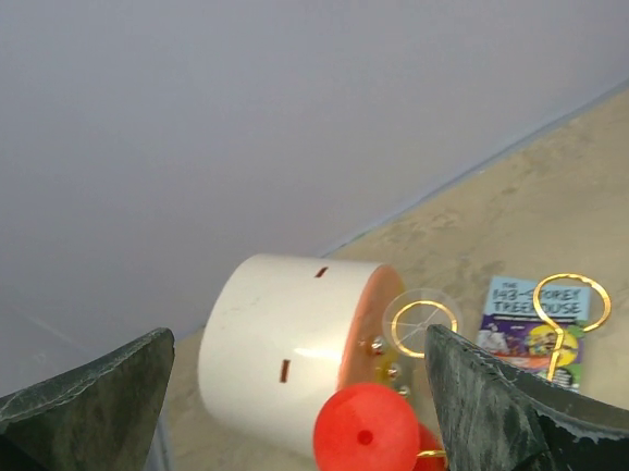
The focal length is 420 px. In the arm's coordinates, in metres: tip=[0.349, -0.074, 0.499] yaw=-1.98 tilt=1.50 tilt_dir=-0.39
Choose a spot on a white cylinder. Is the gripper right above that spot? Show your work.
White cylinder: pixel (292, 329)
Going straight down, the gripper lands at: (380, 456)
Error right in the image ≈ -0.085 m
Error up in the image ≈ 0.138 m
Image right, in the arm's axes = (cos(yaw), sin(yaw)) = (cos(-1.98), sin(-1.98)) = (-0.398, -0.917)
Image up, in the arm's axes = (-sin(yaw), cos(yaw)) = (0.917, -0.398)
Move = error right × image right + error up × image up = -0.085 × (-0.398, -0.917) + 0.138 × (0.917, -0.398) = (0.160, 0.023) m
New position = tip + move = (0.349, -0.074) + (0.160, 0.023) = (0.509, -0.051) m
Length of the move = √(0.160² + 0.023²) = 0.162 m
Lined up (within 0.02 m)? 0.162 ≥ 0.02, so no
